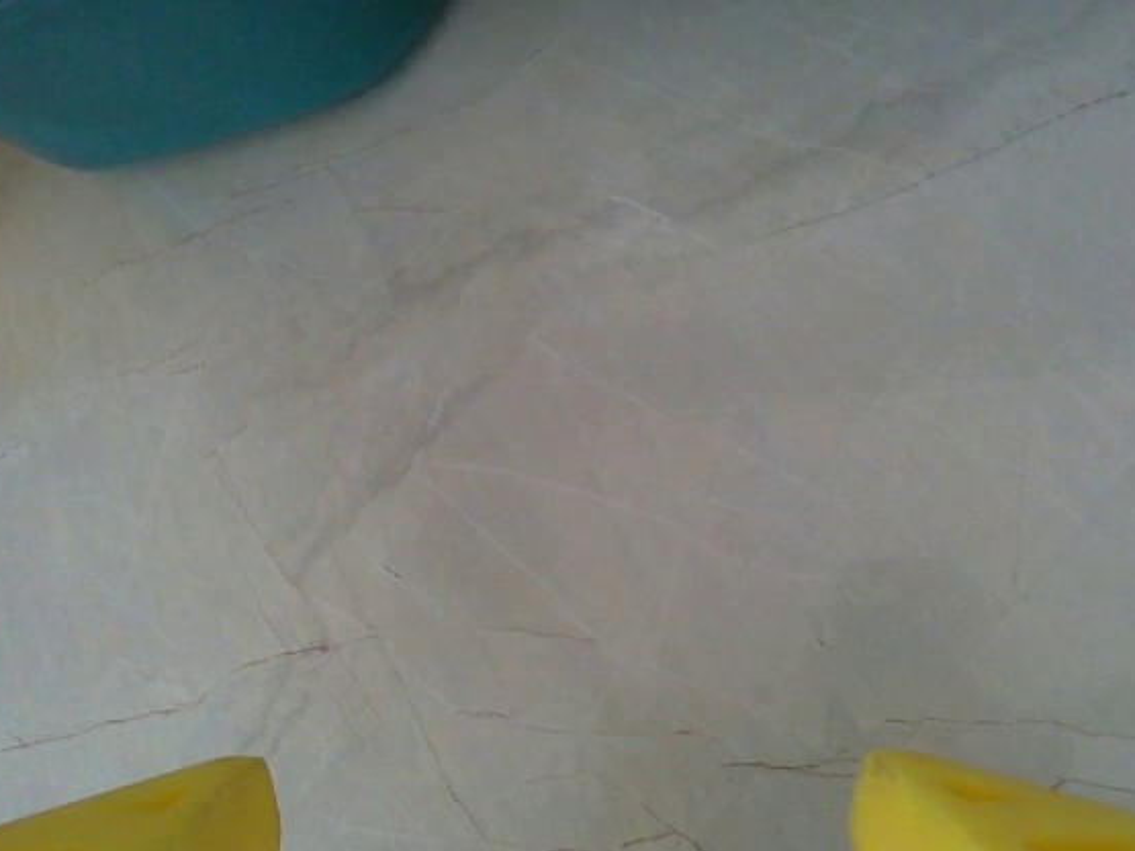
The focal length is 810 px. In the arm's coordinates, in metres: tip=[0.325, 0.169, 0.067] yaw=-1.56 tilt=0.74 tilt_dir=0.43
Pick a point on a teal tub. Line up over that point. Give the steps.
Teal tub: at (152, 84)
Spot straight below the gripper: (672, 748)
Error right in the picture ≈ -0.097 m
Error up in the picture ≈ 0.137 m
Picture right, in the arm's axes = (cos(yaw), sin(yaw)) = (cos(-1.56), sin(-1.56)) = (0.011, -1.000)
Picture up, in the arm's axes = (-sin(yaw), cos(yaw)) = (1.000, 0.011)
Move = error right * picture right + error up * picture up = -0.097 * (0.011, -1.000) + 0.137 * (1.000, 0.011) = (0.136, 0.099) m
New position = tip + move = (0.325, 0.169) + (0.136, 0.099) = (0.461, 0.268) m
Length of the move = sqrt(0.136^2 + 0.099^2) = 0.168 m
Lined up before the move (within 0.02 m)? 0.168 >= 0.02, so no
